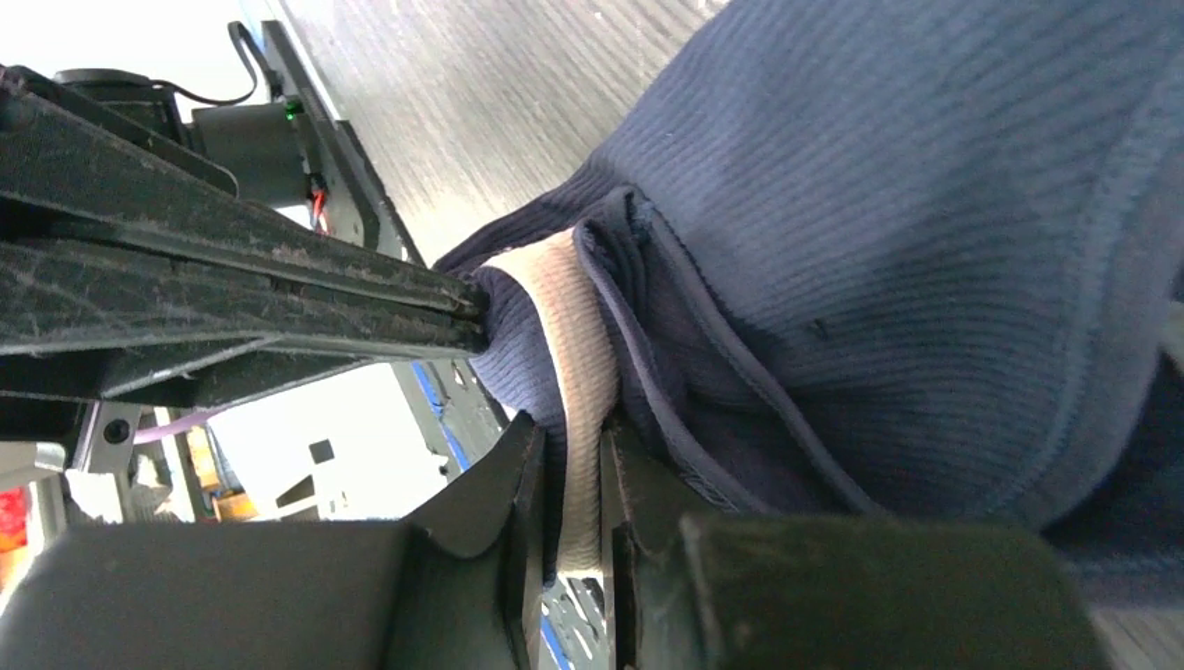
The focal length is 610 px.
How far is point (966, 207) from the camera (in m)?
0.080
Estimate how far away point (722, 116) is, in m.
0.106
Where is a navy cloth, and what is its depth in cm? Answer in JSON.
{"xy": [869, 208], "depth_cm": 9.0}
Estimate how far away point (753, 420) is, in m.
0.118
